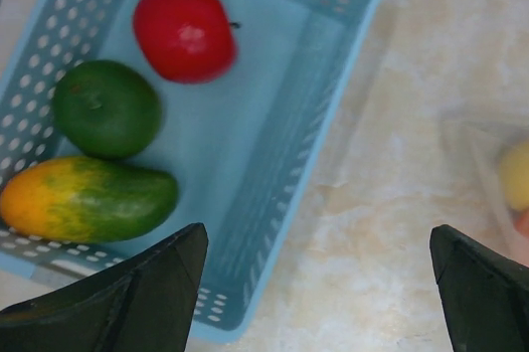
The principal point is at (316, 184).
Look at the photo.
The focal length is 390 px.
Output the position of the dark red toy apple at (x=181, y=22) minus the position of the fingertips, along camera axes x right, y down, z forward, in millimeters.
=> (-96, -132, 124)
